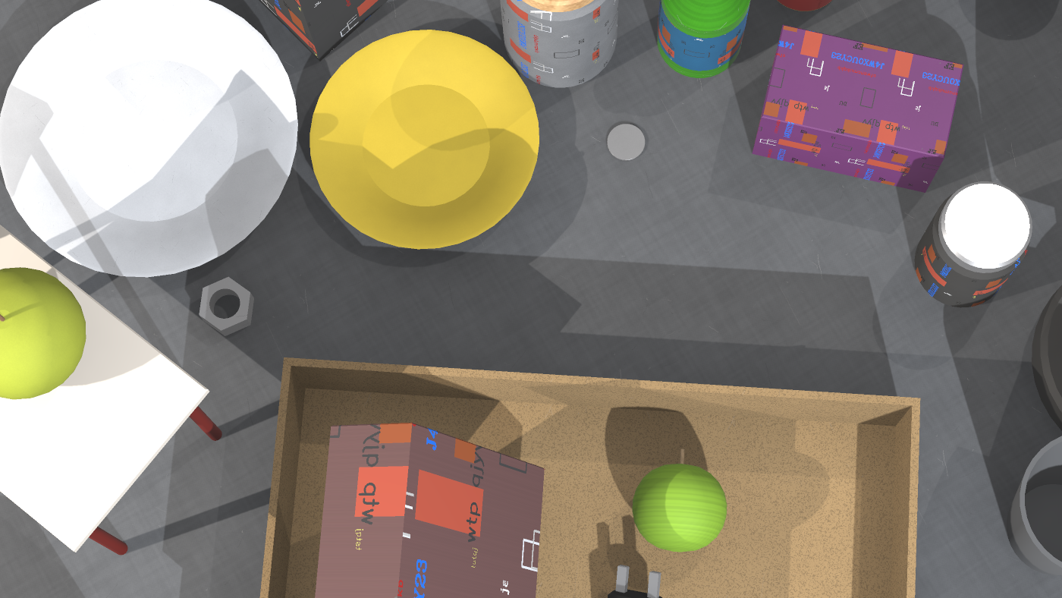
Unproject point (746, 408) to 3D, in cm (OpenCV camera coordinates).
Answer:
(13.9, 7.1, 137.3)

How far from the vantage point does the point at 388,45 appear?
145.1cm

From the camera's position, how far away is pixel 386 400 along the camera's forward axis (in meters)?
1.408

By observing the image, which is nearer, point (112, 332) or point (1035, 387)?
point (112, 332)

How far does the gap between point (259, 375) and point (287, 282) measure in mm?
66

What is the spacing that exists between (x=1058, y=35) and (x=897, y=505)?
0.352 metres

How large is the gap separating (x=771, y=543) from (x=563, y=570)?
0.447ft

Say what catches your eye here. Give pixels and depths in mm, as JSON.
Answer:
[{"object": "box", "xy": [858, 108], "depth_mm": 1368}, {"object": "plate", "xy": [148, 135], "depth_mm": 1454}]

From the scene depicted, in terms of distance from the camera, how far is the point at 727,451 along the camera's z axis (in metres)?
1.394

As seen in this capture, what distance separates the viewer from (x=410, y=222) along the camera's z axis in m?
1.428

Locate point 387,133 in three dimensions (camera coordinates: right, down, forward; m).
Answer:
(-0.098, -0.113, 1.451)

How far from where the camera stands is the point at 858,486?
1.387 meters

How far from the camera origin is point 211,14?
1457 millimetres

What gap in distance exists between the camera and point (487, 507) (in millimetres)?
1303

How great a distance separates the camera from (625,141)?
1.447 m

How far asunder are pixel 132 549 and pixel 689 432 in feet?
1.224

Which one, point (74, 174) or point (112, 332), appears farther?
point (74, 174)
